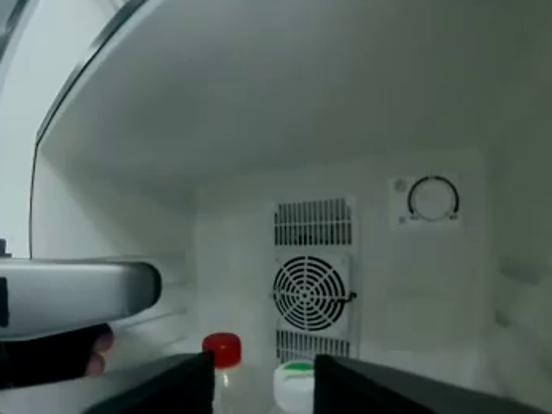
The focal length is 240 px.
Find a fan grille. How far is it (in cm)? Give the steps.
Position in the image: (310, 296)
Endpoints: (282, 266), (336, 320)
Size in the image = sqrt((336 - 282)**2 + (320 - 266)**2) = 76 px
Actual size ~ 8.0 cm
Depth = focal length * actual size / size in the image = 240 * 8.0 / 76 = 25.3 cm
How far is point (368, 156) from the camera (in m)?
0.211
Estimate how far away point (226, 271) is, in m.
0.310
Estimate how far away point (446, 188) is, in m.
0.181
